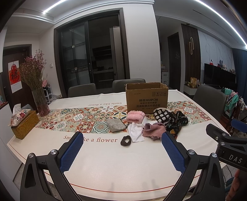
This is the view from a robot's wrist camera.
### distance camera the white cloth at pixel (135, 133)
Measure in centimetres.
Roughly 40.3 centimetres.

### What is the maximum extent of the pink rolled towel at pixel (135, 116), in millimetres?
Roughly 87 millimetres.

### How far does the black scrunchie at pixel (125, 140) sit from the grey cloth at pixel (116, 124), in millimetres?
105 millimetres

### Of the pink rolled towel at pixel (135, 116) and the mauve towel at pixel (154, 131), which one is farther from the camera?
Looks like the pink rolled towel.

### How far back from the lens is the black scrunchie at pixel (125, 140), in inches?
It's 14.7 inches away.

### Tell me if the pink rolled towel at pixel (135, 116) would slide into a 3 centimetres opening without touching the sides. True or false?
false

